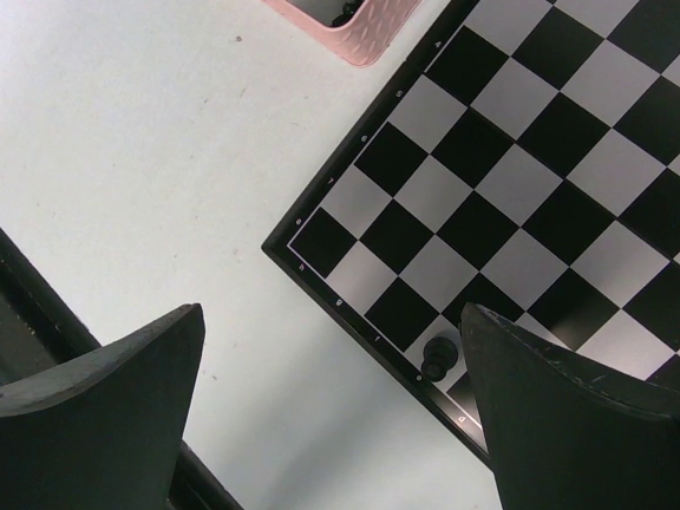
does the gripper need to shift left to line up with the pink tray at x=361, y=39
Return a boolean.
Answer: false
From the wrist camera, does the chessboard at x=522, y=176 show up left or right of the gripper?
Answer: Right, that's it.
What is the projected distance from the fingertips to the pink tray along the approach direction (centimeters)?
Answer: The pink tray is 17.2cm ahead.
Depth to the chessboard, please. [centimeters]
Answer: It's about 24.2cm away.
